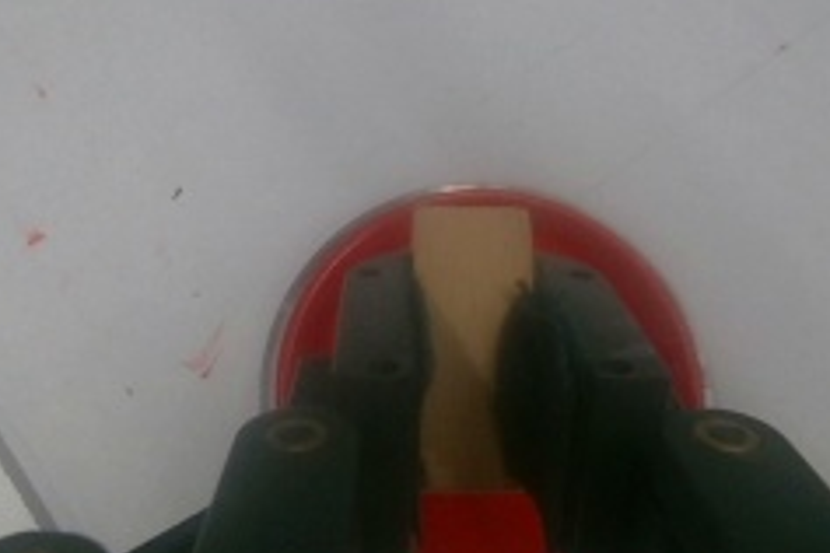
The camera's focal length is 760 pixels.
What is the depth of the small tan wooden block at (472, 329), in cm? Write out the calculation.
Actual size: about 3.6 cm
Edge pixels: (472, 208), (472, 488)
Size in pixels = 488 - 208 = 280 px
Distance from the camera = focal length * actual size / size in pixels = 760 * 3.6 / 280 = 9.8 cm
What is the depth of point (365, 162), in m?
0.162
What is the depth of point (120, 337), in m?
0.147
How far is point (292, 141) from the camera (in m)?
0.162
